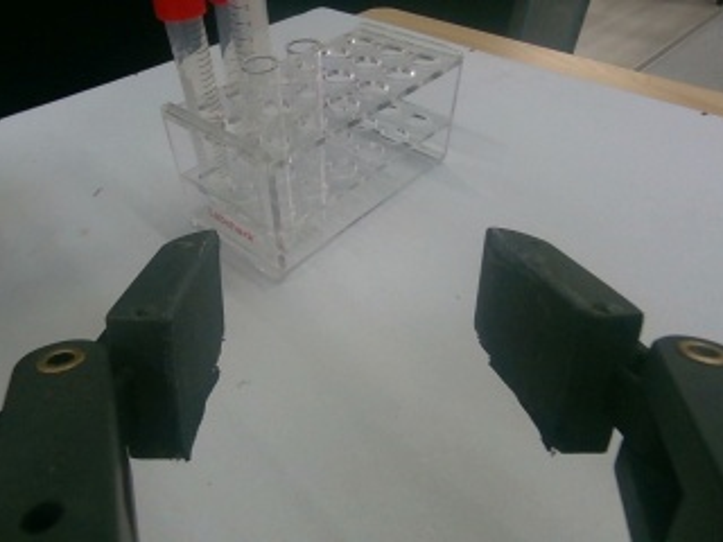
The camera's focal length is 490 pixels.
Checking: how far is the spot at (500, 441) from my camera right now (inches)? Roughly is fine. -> 8
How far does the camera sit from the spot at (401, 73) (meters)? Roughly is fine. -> 0.28
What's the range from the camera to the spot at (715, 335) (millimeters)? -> 238
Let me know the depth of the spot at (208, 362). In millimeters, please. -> 89
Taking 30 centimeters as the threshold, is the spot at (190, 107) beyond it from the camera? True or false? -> false
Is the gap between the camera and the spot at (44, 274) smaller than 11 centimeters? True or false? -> false
